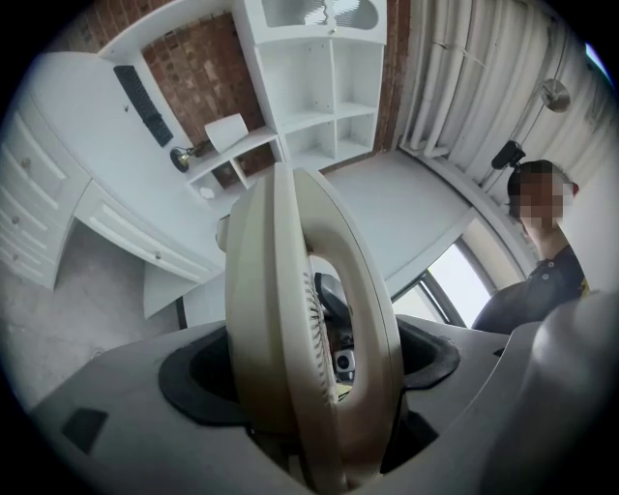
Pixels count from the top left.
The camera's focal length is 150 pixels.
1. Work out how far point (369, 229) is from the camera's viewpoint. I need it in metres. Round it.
Roughly 1.03 m.
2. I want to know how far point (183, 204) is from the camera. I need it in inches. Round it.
Roughly 19 in.
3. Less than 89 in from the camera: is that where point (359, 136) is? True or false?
True.
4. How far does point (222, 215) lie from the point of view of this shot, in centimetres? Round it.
Roughly 79 cm.
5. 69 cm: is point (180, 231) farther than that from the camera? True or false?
False.
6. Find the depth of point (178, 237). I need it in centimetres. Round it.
Roughly 41 cm.
